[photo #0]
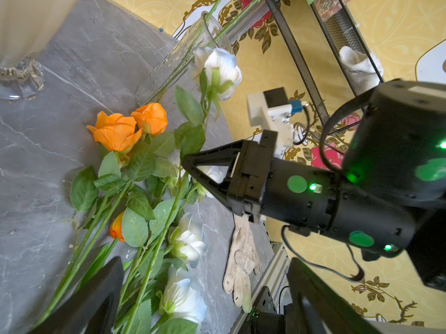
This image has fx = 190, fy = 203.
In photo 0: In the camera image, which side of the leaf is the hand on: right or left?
right
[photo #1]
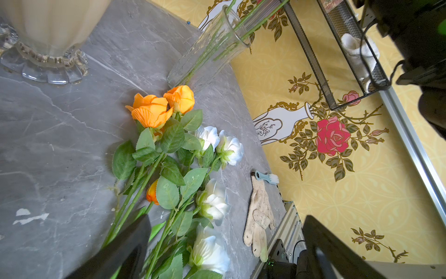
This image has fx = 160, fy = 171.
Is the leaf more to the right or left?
left
